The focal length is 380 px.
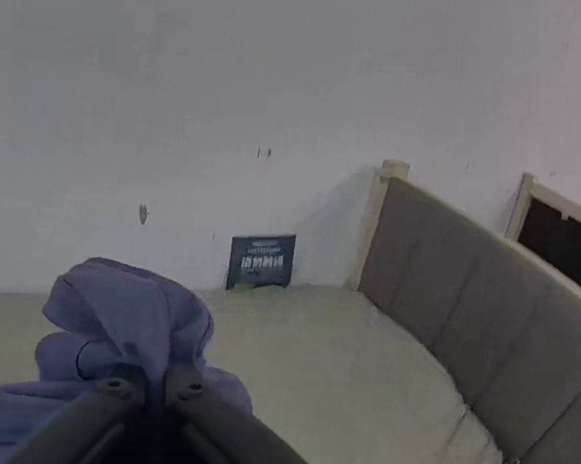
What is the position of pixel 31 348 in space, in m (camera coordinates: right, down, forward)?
(-0.462, 0.234, 0.567)

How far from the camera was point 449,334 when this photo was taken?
73.5cm

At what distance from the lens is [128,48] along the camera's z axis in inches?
24.68

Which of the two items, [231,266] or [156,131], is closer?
[156,131]

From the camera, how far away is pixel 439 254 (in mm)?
787

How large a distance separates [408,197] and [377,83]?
29.1cm

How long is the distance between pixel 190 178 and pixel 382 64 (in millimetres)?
559

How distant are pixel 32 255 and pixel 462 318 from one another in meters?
0.929

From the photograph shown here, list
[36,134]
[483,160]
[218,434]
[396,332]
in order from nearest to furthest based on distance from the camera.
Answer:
[218,434]
[36,134]
[396,332]
[483,160]

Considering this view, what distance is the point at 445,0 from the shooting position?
90.4 centimetres

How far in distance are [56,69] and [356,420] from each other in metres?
0.854

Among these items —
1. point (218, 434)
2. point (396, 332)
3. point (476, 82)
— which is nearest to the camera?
point (218, 434)

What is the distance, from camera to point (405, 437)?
0.588 m

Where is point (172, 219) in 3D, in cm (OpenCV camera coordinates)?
(-26.6, -2.9, 83.0)

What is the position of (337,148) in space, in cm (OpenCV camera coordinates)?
(12.2, -20.3, 94.0)

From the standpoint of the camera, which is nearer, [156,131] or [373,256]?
[156,131]

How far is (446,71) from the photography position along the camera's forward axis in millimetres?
997

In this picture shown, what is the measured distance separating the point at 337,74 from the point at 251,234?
43.9 cm

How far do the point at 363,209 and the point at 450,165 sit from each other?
35.8 cm

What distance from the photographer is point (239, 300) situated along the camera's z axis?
0.904 m

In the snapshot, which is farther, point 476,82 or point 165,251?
point 476,82

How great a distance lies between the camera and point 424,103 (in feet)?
3.303

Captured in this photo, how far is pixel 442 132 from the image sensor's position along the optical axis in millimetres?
1084
